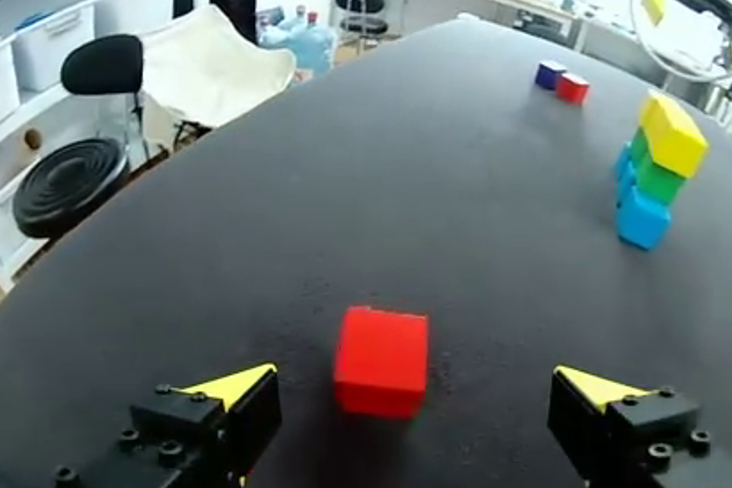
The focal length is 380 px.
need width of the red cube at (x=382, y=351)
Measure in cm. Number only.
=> 3.1
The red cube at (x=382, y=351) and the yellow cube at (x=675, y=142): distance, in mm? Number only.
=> 221
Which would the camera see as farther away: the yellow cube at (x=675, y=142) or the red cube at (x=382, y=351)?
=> yellow cube
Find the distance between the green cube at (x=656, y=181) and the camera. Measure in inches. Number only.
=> 8.9
